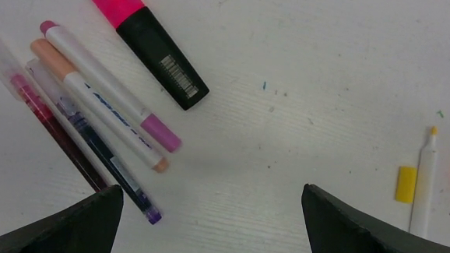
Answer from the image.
Q: Suppose someone rolled the stubby black highlighter at (133, 21) directly at the white pen at (43, 50). Would it head toward the right or left of the photo?
A: Left.
Q: Which piece, left or right, would the white pen at (43, 50) land in if the picture were sliced top to bottom at a point between the stubby black highlighter at (133, 21) and the white pen at (43, 50)?
A: Left.
